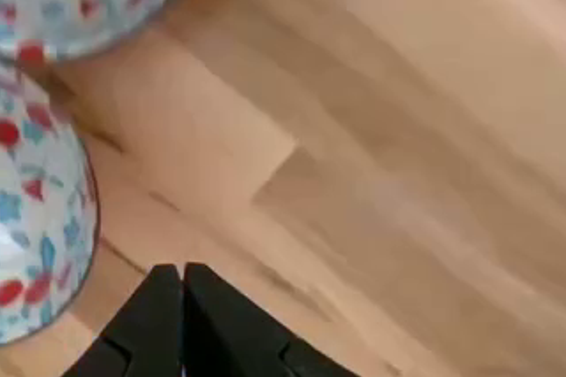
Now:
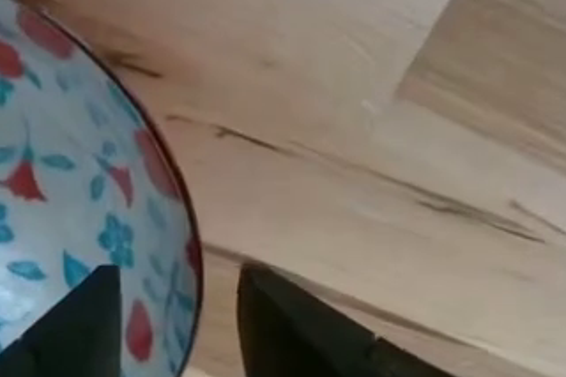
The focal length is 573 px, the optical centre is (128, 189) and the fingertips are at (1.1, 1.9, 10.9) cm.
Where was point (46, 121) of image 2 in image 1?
[56, 158]
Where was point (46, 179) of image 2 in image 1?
[47, 189]
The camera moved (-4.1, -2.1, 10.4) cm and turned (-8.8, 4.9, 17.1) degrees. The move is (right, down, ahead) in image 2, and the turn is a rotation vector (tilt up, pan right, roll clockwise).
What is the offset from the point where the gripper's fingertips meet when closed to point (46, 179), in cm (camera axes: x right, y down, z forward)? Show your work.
Same point in image 1: (47, 189)
Lens distortion: small
With the camera's turn undone = (47, 189) rotated by (8.8, -4.9, -17.1) degrees = (-14, 133)
Parallax in x = -14 - 46 = -60 px
Pixels from centre = -14 - 128 = -142 px
Depth = (focal length · move right - pixels from centre · move ahead) / parallax = (573 · (-4.1) - (-142) · 10.4) / (-60) = (-2349.3 - (-1476.8)) / (-60) = -872.5 / (-60) = 14.5 cm
Right of the camera = (x - centre x) · depth / focal length = (46 - 128) · 14.5 / 573 = -2.1 cm
Down from the camera = (y - centre y) · depth / focal length = (179 - 189) · 14.5 / 573 = -0.3 cm
From the fingertips = (right, down, depth) - fingertips = (-2.1, -0.3, 14.5) - (1.1, 1.9, 10.9) = (-3.2, -2.2, 3.6) cm
Between the fingers? no
